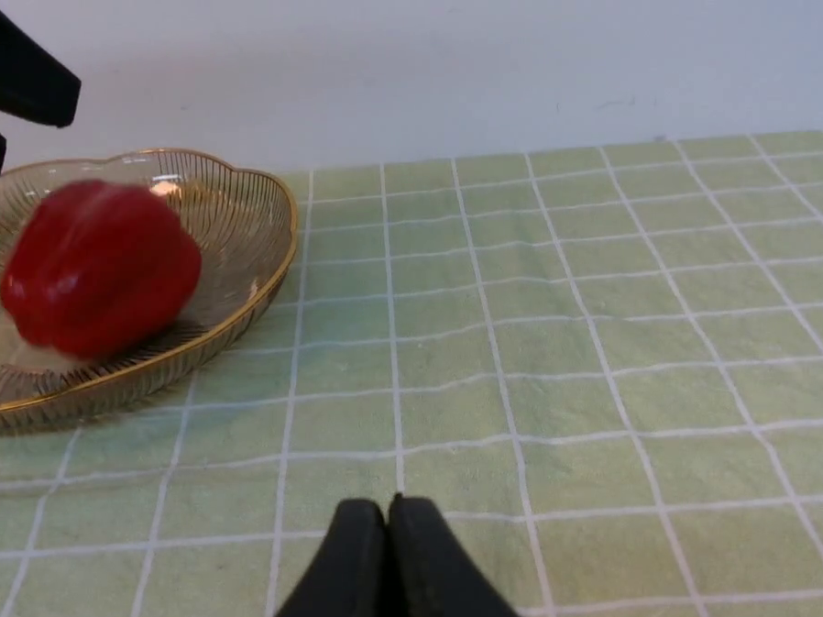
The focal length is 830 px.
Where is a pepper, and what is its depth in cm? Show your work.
Pixel: (98, 267)
Endpoints: (13, 321), (178, 214)
Apparent size = √((178 − 13)² + (321 − 214)²) = 197 px
True size ≈ 9.2 cm
Distance from the camera = focal length × true size ÷ apparent size = 830 × 9.2 ÷ 197 = 38.8 cm
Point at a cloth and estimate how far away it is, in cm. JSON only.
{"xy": [580, 321], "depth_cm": 40.9}
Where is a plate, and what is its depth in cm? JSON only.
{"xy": [249, 230], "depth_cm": 46.5}
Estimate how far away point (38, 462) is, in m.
0.358
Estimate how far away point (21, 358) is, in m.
0.421
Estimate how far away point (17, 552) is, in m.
0.318
